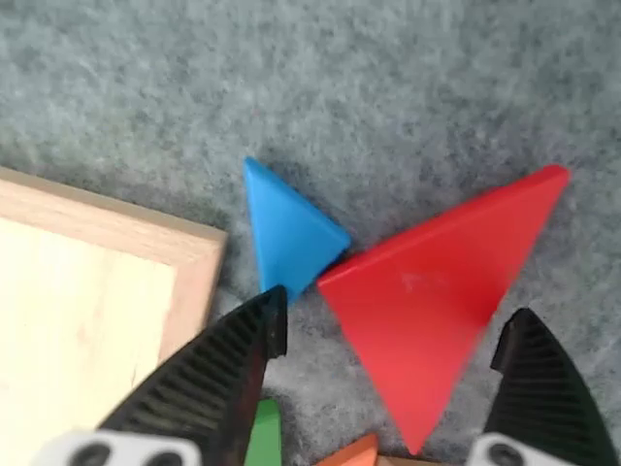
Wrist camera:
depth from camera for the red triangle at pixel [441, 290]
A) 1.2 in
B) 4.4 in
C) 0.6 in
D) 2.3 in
B) 4.4 in
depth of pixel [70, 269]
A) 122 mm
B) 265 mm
A) 122 mm
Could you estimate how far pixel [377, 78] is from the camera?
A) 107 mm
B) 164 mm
A) 107 mm
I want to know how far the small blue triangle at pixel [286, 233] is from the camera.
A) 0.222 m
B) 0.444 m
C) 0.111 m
C) 0.111 m
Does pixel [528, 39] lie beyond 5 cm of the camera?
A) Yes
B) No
A) Yes
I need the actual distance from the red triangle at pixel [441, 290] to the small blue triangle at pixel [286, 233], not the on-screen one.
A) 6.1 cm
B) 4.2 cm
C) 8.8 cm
B) 4.2 cm
